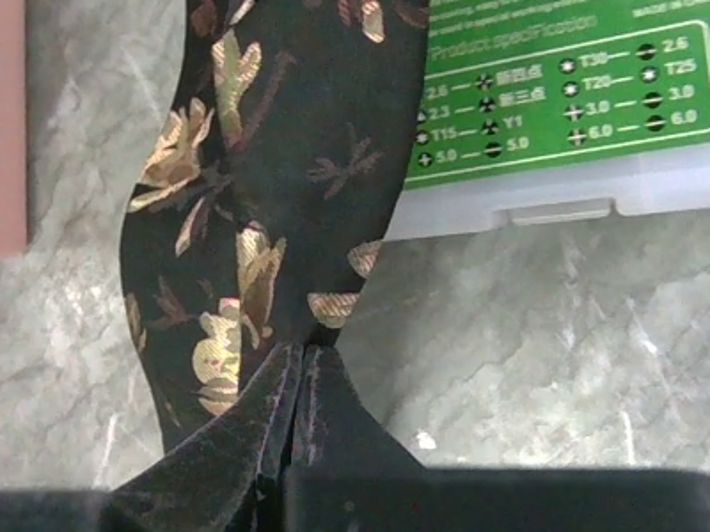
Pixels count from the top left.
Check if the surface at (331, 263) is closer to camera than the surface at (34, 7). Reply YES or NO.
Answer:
YES
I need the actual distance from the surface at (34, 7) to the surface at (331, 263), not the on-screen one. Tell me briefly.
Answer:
About 15.2 centimeters apart.
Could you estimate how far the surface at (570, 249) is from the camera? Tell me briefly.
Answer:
It's roughly 19.2 centimeters from the lens.
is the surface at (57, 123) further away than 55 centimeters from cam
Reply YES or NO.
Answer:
NO
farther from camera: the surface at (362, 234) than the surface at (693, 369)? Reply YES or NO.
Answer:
NO
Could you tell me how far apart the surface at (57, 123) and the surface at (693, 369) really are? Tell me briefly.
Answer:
It's about 19.3 centimeters.
